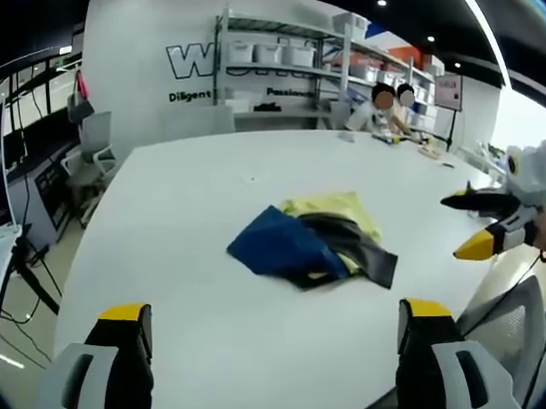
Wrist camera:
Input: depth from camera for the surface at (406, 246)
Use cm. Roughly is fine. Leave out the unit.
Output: 39
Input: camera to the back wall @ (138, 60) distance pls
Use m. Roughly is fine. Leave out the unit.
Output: 1.67
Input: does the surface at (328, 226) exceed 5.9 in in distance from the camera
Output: yes
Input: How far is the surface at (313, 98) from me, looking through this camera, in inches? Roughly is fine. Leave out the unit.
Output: 116
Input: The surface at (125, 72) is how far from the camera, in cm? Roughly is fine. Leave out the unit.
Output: 165
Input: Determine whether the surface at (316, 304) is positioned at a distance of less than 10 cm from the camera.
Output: no
